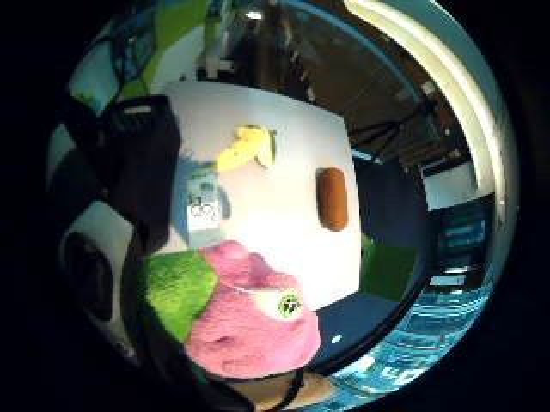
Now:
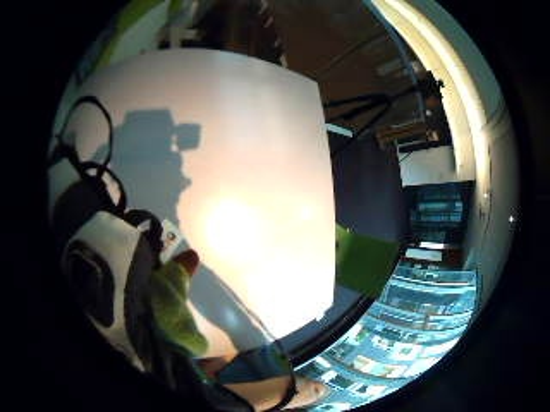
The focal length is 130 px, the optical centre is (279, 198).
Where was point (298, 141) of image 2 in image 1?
[334, 155]
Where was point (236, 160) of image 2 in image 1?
[302, 160]
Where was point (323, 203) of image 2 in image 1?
[351, 195]
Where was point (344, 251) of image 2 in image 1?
[369, 260]
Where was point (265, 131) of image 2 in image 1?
[316, 147]
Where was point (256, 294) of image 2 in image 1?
[307, 248]
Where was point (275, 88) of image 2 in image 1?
[320, 123]
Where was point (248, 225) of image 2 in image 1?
[307, 196]
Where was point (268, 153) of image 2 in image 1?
[318, 159]
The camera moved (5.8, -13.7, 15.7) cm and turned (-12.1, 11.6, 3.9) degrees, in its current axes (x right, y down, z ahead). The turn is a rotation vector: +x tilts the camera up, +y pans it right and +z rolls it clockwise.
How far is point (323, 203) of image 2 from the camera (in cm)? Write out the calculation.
In image 1: (351, 195)
Lens distortion: too large to triangulate
Depth by eye ≈ 31.6 cm
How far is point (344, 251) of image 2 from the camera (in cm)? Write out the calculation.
In image 1: (369, 260)
Lens distortion: too large to triangulate
Depth by eye ≈ 84.4 cm
